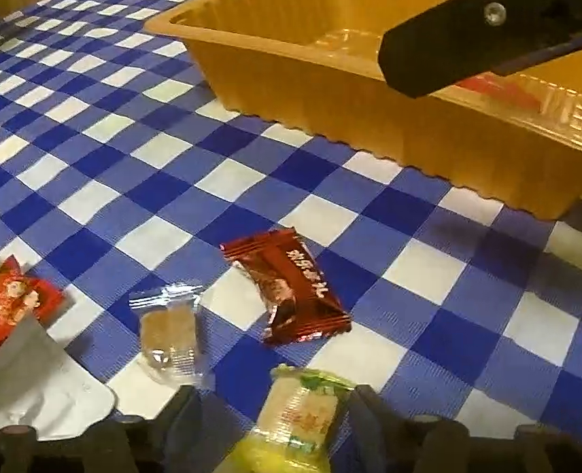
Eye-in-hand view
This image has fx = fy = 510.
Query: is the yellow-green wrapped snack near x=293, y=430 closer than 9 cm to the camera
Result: No
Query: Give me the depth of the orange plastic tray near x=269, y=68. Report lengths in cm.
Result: 25.4 cm
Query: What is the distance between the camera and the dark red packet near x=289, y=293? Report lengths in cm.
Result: 18.6 cm
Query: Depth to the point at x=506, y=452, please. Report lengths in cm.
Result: 8.3 cm
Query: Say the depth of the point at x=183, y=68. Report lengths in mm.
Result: 368 mm
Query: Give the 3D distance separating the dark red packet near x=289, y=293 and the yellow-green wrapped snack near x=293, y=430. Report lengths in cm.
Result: 5.6 cm
